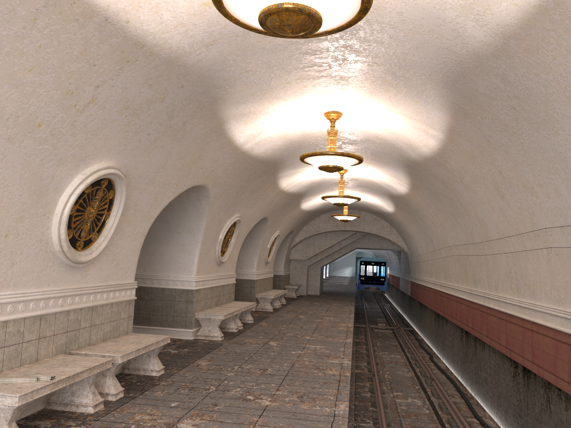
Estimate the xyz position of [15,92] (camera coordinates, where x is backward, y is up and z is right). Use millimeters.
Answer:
(-3825, 938, -2086)

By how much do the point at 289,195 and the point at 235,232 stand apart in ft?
9.48

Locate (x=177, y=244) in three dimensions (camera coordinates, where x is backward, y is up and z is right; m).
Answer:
(-9.91, -0.61, -2.16)

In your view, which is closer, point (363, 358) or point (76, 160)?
point (76, 160)

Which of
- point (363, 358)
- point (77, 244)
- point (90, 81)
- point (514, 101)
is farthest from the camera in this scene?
point (363, 358)

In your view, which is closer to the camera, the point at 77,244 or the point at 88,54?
the point at 88,54

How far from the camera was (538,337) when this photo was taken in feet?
21.5

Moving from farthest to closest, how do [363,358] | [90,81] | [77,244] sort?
[363,358]
[77,244]
[90,81]

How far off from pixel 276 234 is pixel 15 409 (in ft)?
44.0

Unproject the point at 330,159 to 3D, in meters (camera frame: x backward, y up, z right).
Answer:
(-7.49, 0.83, 0.69)

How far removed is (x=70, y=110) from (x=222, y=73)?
5.99ft

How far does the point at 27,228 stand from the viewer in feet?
15.4

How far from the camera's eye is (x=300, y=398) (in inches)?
233

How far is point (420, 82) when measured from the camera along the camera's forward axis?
229 inches

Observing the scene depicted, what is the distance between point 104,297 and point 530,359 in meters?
5.79

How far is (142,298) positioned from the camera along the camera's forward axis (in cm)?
995

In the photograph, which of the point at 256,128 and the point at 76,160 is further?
the point at 256,128

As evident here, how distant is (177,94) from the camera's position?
18.3 ft

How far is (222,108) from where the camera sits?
6567 mm

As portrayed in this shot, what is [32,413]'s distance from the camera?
4932mm

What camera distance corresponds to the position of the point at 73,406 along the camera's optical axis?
5.06 m

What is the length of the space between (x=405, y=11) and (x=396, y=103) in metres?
2.47

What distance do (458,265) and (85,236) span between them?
8716 millimetres
